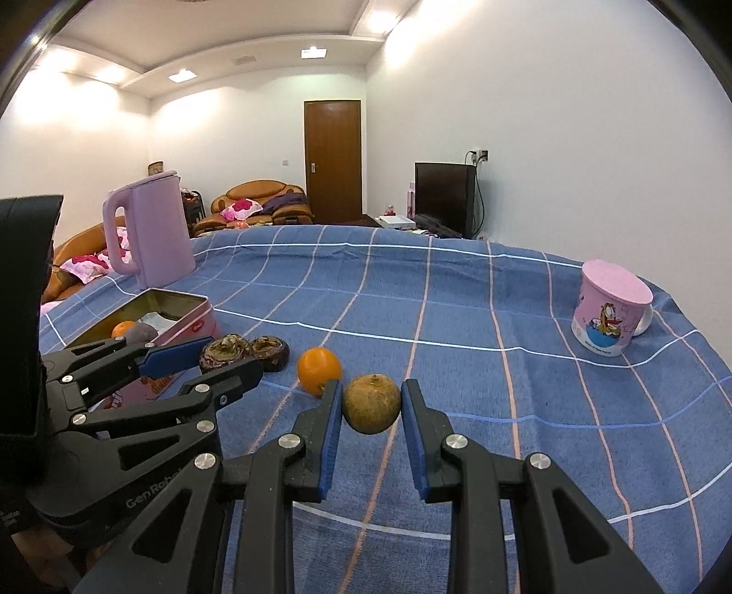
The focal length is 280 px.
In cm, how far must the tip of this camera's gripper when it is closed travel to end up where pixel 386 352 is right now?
13.7

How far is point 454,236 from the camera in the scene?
1.606 m

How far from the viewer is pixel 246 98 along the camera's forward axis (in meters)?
2.984

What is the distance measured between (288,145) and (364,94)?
1455 mm

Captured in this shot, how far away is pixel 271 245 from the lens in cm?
45.7

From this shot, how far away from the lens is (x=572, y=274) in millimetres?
322

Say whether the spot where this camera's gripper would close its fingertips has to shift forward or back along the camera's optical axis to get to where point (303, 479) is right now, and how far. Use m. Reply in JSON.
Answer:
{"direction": "back", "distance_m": 0.065}

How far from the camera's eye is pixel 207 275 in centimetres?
45.3

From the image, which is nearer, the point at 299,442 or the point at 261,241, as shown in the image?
the point at 299,442

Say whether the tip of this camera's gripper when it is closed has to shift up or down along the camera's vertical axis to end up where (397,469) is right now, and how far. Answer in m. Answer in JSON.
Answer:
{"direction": "down", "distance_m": 0.060}

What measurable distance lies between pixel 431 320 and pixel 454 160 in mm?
1841

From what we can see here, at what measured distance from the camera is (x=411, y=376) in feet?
0.770

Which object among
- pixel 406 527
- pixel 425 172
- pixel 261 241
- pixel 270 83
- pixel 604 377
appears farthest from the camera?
pixel 270 83

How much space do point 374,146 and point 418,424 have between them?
412.0 cm

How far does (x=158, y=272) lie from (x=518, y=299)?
1.994 ft

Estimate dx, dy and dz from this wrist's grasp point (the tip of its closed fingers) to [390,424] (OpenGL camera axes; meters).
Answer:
(0.008, -0.009, 0.018)

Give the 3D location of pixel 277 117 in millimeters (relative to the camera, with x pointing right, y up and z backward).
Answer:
(-1366, 2947, -3284)

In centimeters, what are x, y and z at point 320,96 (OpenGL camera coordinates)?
(-73.4, 331.1, -327.4)

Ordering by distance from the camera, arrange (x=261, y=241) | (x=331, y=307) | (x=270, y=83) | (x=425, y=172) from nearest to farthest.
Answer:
(x=331, y=307) → (x=261, y=241) → (x=425, y=172) → (x=270, y=83)

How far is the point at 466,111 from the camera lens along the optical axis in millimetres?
1385

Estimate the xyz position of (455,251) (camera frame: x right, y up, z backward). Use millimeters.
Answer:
(122, 90, -378)

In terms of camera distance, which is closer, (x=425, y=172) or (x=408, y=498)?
(x=408, y=498)

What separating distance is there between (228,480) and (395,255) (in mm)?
370

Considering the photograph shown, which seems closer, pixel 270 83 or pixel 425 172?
pixel 425 172

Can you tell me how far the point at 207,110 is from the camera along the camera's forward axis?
2.886 m

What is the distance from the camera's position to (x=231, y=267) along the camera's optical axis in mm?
462

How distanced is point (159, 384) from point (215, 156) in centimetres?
448.1
